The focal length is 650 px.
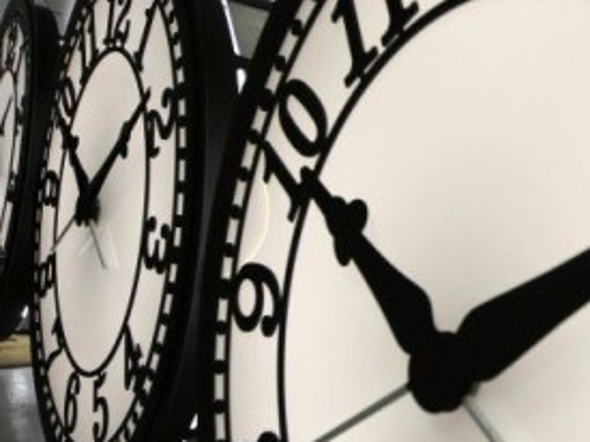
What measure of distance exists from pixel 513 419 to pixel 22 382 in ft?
6.25

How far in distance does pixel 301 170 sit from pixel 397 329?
212 mm

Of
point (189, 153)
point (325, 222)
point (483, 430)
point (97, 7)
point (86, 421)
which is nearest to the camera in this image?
point (483, 430)

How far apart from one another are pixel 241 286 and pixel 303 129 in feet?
0.58

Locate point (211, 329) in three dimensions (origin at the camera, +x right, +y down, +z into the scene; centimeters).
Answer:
(-8, 12, 73)

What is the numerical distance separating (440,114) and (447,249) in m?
0.10

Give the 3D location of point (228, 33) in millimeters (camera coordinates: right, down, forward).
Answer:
(-77, -244, 942)

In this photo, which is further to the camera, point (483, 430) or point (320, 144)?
point (320, 144)

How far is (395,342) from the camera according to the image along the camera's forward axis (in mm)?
507

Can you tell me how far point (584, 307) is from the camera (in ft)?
1.19

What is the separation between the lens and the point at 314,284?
0.60 metres

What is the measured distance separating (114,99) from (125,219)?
0.73 ft

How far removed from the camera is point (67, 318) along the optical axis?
4.08 ft

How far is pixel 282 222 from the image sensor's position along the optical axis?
660 mm

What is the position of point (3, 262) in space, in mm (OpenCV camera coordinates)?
(-659, 113, 1686)

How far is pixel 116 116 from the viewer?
45.4 inches

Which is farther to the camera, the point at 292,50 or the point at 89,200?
the point at 89,200

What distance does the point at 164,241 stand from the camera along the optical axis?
93 centimetres

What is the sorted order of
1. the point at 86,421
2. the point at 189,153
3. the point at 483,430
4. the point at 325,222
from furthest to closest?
the point at 86,421, the point at 189,153, the point at 325,222, the point at 483,430

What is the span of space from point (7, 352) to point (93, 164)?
134 centimetres

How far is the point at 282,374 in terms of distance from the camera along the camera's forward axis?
0.62 meters

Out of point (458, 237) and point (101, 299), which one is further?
point (101, 299)

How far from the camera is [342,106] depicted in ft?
1.96
